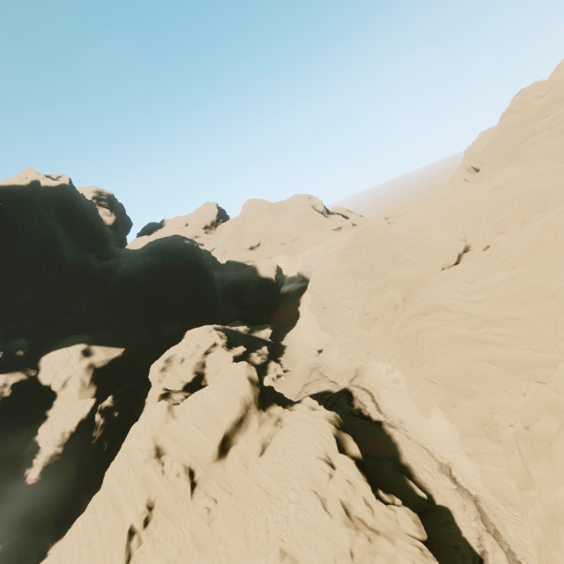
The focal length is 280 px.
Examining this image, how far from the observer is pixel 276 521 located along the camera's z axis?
1708 cm

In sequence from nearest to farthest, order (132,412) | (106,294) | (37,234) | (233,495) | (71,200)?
(233,495) < (132,412) < (37,234) < (106,294) < (71,200)

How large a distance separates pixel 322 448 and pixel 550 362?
1668 centimetres

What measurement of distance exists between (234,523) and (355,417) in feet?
56.9

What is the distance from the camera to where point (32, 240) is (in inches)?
1686

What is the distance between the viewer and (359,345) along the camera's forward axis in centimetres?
4003

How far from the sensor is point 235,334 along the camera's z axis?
161 feet

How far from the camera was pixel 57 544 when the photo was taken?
32219 mm

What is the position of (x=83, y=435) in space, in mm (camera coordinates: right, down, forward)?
(-25677, 19870, 36438)

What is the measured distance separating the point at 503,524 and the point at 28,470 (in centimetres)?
4606

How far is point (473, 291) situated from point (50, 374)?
166 ft

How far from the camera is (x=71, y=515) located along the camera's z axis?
34.9 metres

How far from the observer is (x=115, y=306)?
164 ft

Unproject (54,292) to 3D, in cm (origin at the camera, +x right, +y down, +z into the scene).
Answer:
(-3787, 168, 4688)

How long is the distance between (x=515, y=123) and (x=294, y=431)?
4034cm

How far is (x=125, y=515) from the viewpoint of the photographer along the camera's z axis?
1836cm

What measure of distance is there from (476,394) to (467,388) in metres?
0.83

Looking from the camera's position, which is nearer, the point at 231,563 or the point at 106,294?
the point at 231,563

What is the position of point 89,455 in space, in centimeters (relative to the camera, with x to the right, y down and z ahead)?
(-2437, 2191, 3569)

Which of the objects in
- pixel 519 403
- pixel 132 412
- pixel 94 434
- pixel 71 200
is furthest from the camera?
pixel 71 200

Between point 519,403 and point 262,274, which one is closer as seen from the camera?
point 519,403

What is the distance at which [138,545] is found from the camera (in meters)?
17.0

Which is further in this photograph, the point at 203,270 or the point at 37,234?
the point at 203,270
